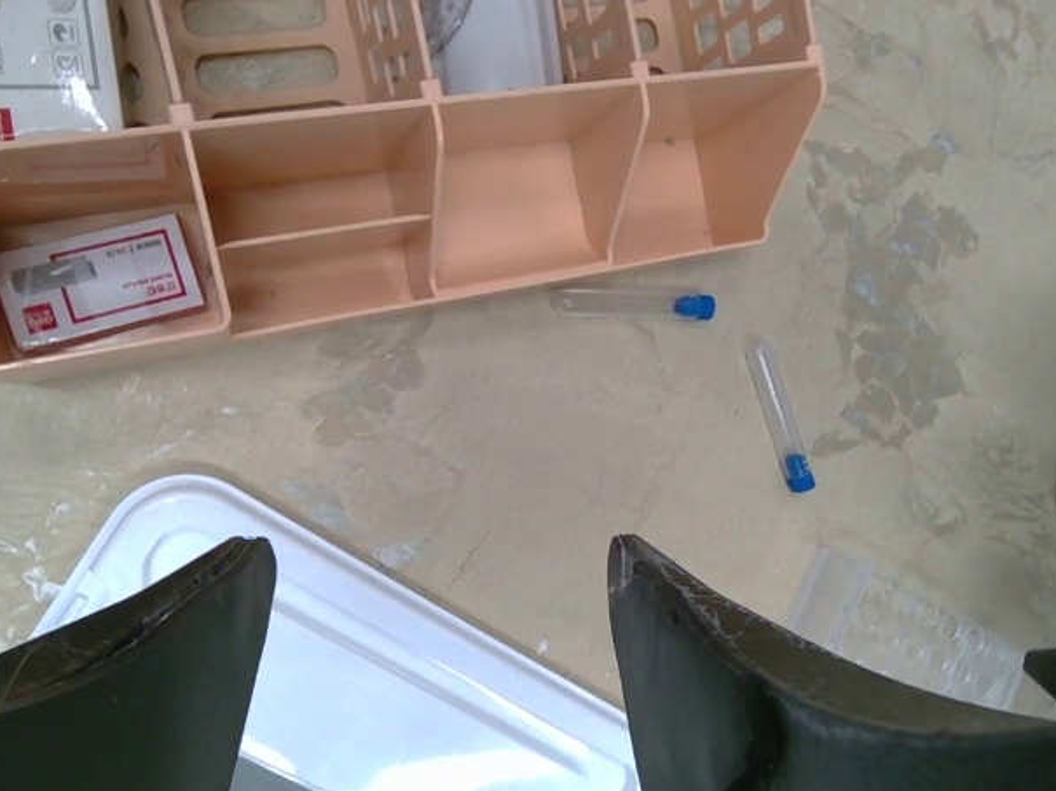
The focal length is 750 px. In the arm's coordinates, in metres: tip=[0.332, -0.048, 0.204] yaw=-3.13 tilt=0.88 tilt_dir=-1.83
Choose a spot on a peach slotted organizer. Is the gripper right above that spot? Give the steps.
Peach slotted organizer: pixel (370, 192)
Spot straight below the gripper: (325, 486)
Offset right in the image ≈ 0.016 m
Offset up in the image ≈ 0.126 m
Image right, in the arm's axes = (cos(yaw), sin(yaw)) = (cos(-3.13), sin(-3.13)) = (-1.000, -0.012)
Image up, in the arm's axes = (-sin(yaw), cos(yaw)) = (0.012, -1.000)
Move = offset right × image right + offset up × image up = 0.016 × (-1.000, -0.012) + 0.126 × (0.012, -1.000) = (-0.014, -0.126) m
New position = tip + move = (0.332, -0.048) + (-0.014, -0.126) = (0.318, -0.174) m
Distance to move = √((-0.014)² + (-0.126)²) = 0.127 m
Lined up (within 0.02 m)? 0.127 ≥ 0.02, so no
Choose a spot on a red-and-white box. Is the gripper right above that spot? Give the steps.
Red-and-white box: pixel (93, 283)
Spot straight below the gripper: (325, 486)
Offset right in the image ≈ -0.090 m
Offset up in the image ≈ 0.080 m
Image right, in the arm's axes = (cos(yaw), sin(yaw)) = (cos(-3.13), sin(-3.13)) = (-1.000, -0.012)
Image up, in the arm's axes = (-sin(yaw), cos(yaw)) = (0.012, -1.000)
Move = offset right × image right + offset up × image up = -0.090 × (-1.000, -0.012) + 0.080 × (0.012, -1.000) = (0.091, -0.079) m
New position = tip + move = (0.332, -0.048) + (0.091, -0.079) = (0.423, -0.127) m
Distance to move = √(0.091² + (-0.079)²) = 0.121 m
Lined up (within 0.02 m)? 0.121 ≥ 0.02, so no
